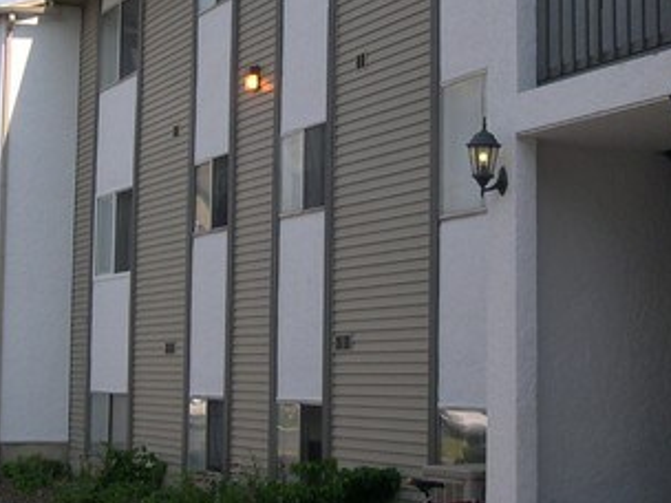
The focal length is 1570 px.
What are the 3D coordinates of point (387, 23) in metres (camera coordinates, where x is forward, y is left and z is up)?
(15.49, -0.51, 2.26)

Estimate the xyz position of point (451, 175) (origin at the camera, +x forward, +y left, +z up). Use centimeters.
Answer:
(1418, -105, 69)

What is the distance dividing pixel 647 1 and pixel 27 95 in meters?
16.7

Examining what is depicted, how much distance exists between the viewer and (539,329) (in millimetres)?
10923

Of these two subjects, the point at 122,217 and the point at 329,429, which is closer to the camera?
the point at 329,429

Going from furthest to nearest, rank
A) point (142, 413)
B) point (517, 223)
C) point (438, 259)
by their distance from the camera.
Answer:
point (142, 413), point (438, 259), point (517, 223)

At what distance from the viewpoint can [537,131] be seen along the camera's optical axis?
35.5 ft

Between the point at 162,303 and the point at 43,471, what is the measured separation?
3.42 m

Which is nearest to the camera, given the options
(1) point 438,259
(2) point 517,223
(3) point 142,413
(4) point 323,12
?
(2) point 517,223

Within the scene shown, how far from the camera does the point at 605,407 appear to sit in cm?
1126

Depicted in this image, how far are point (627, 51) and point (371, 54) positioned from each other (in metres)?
5.65

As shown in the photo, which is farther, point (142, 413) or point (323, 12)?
point (142, 413)

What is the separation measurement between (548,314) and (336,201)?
559 cm

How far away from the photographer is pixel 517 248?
35.9 feet

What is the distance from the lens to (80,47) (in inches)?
1013

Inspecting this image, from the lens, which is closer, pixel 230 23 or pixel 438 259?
pixel 438 259

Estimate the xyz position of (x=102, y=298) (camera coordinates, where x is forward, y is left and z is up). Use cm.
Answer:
(2367, 348, -70)

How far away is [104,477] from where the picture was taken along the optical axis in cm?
2015

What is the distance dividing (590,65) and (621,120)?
1.84ft

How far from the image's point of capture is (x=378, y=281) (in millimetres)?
15358

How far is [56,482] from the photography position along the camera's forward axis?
22458 millimetres

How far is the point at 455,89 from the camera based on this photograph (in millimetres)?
14201

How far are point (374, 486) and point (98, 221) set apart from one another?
10.9 meters
